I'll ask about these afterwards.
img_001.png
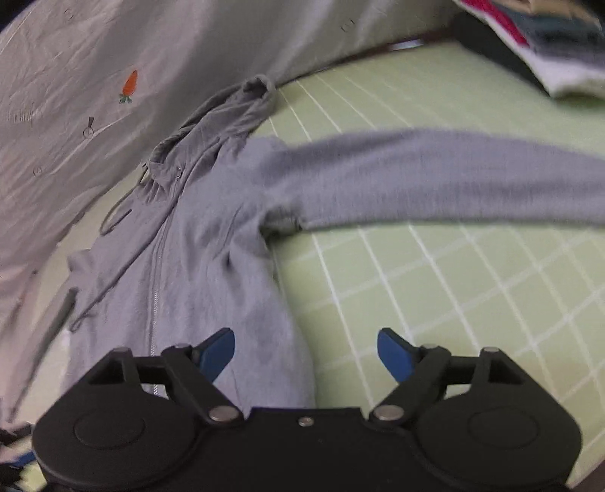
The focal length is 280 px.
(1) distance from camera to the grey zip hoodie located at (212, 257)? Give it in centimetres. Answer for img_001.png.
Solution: 24.0 cm
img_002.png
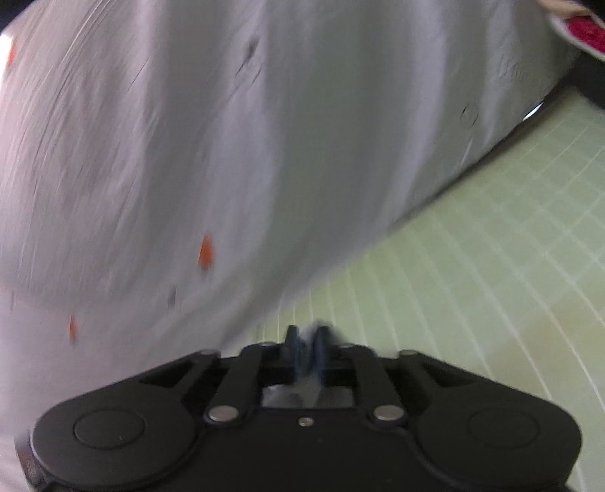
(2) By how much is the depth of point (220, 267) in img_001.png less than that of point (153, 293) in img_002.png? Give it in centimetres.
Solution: 21.7 cm
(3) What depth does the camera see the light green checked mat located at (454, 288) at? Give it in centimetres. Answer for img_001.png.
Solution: 18.3 cm
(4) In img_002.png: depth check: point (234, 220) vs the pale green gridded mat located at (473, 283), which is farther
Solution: point (234, 220)
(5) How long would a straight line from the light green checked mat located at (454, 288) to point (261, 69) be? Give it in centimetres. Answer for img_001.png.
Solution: 49.6 cm
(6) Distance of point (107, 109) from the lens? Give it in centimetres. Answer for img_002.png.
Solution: 26.4 cm
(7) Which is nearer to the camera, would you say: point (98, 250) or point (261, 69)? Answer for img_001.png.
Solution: point (98, 250)
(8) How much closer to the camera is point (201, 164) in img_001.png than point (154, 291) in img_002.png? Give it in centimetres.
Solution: 8.3 cm
